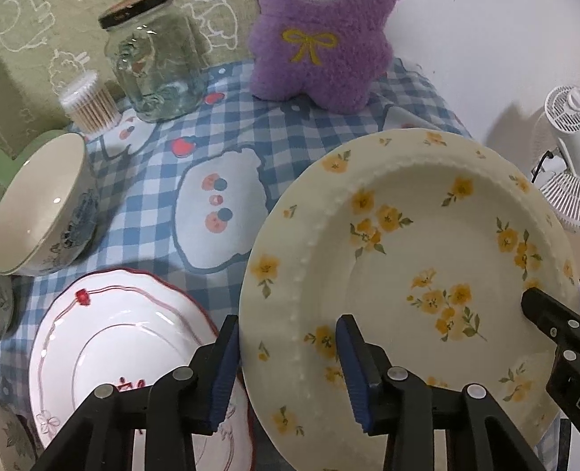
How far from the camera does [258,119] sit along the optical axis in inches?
9.36

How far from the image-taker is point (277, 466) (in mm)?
118

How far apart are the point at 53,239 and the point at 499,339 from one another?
0.909 ft

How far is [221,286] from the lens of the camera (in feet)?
0.56

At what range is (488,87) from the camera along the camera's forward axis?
1.117 ft

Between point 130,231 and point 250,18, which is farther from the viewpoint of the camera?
point 250,18

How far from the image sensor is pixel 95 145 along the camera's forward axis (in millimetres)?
249

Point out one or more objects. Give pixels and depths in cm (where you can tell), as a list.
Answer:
- purple plush toy (321, 28): 17.4 cm
- glass jar (156, 59)

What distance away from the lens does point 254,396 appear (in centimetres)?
9.5

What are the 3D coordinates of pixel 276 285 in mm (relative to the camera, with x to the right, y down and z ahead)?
(-6, 21, 113)

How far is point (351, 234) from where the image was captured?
133mm

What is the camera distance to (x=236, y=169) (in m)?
0.21

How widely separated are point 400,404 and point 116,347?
17.4cm

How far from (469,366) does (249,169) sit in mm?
203

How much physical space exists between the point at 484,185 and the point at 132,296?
0.22 meters

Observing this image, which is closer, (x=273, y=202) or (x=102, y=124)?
(x=273, y=202)

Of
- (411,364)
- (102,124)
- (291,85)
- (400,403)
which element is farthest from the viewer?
(102,124)

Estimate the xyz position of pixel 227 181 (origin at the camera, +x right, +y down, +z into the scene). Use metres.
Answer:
(-0.048, -0.043, 0.207)
